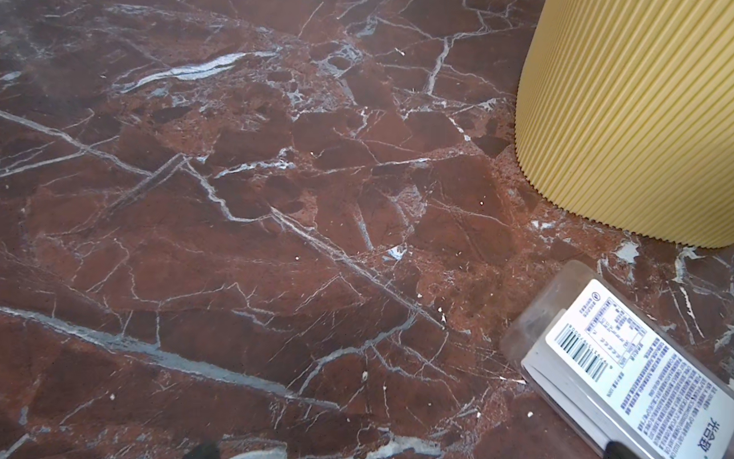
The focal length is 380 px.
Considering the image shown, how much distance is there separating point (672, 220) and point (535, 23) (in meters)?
0.26

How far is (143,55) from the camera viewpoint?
0.35 m

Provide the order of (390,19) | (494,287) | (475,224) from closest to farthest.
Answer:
(494,287), (475,224), (390,19)

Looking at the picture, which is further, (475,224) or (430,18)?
(430,18)

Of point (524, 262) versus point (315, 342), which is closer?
point (315, 342)

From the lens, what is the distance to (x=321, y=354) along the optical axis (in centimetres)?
22.6

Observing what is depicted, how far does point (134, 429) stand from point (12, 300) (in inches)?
4.18

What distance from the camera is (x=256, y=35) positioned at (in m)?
0.37

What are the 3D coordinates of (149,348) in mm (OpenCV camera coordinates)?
(-120, 63, 227)

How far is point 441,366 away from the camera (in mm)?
223

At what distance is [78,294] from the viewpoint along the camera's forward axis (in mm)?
243

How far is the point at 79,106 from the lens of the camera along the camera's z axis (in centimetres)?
31.8

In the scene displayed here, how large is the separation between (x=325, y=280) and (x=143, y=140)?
0.563 feet

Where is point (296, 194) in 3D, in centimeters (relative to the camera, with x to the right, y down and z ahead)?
(-4.8, -2.2, 28.3)

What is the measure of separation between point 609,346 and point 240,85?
0.32 m

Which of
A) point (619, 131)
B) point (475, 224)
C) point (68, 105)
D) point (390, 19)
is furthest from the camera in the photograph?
point (390, 19)

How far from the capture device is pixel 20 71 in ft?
1.10

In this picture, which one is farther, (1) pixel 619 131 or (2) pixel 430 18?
(2) pixel 430 18

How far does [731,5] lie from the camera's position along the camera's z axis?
0.14 m

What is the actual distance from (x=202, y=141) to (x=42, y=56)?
0.513 ft

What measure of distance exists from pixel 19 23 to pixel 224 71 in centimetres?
17.5

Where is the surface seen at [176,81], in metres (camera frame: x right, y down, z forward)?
(-0.151, -0.110, 0.335)

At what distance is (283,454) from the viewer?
0.20m
